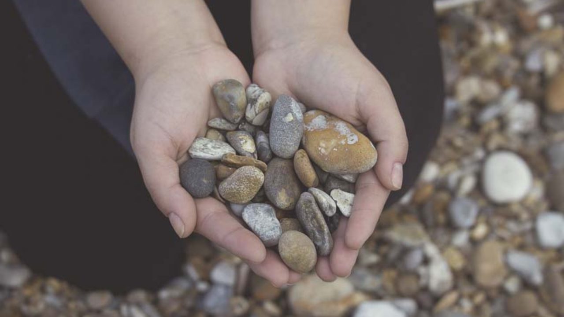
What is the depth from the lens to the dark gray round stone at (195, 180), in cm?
55.2
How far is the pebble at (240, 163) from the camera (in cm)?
56.5
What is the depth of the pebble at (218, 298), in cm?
68.8
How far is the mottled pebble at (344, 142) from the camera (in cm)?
56.6
